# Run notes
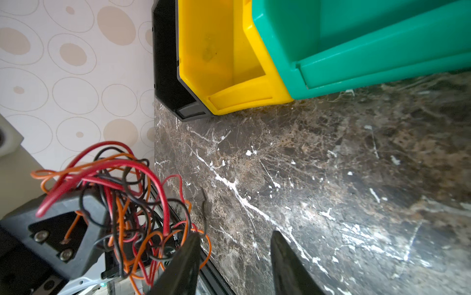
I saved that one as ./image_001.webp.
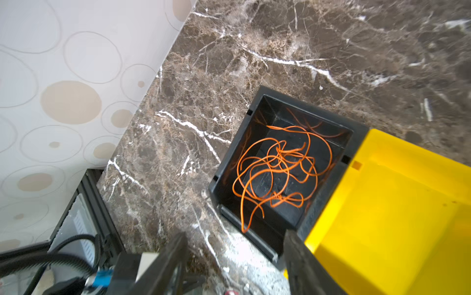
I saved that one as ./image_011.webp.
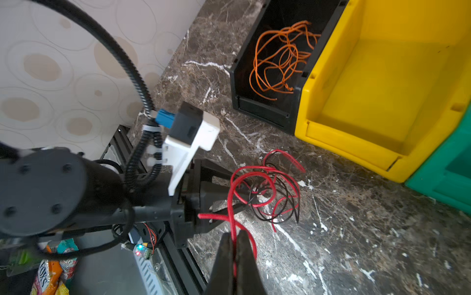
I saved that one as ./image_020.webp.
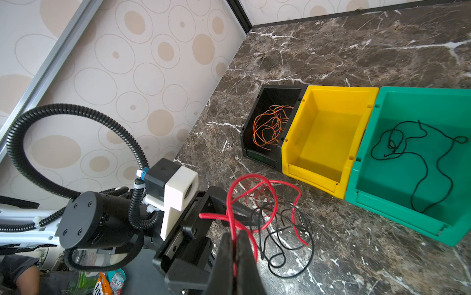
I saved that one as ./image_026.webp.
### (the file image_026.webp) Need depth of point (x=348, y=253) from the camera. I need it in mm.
279 mm.

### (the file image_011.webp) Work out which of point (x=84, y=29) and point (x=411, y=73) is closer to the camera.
Point (x=411, y=73).

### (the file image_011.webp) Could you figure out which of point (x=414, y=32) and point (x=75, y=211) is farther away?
Point (x=75, y=211).

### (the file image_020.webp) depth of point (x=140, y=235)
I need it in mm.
370 mm.

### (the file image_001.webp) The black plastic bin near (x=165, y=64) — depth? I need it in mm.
292 mm.

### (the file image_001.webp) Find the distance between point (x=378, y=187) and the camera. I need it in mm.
122 mm.

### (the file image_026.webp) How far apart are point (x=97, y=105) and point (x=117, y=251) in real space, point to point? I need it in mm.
505 mm.

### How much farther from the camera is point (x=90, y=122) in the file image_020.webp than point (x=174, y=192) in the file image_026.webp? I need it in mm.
354 mm.

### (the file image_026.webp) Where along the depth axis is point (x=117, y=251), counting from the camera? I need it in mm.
208 mm.

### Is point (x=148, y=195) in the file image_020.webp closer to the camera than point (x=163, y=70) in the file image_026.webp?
Yep.

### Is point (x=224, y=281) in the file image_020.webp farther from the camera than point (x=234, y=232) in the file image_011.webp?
Nope.

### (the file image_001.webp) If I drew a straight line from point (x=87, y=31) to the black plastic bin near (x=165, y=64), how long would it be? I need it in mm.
440 mm.

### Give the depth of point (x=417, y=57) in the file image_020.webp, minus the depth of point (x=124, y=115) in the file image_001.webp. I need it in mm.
-392 mm.

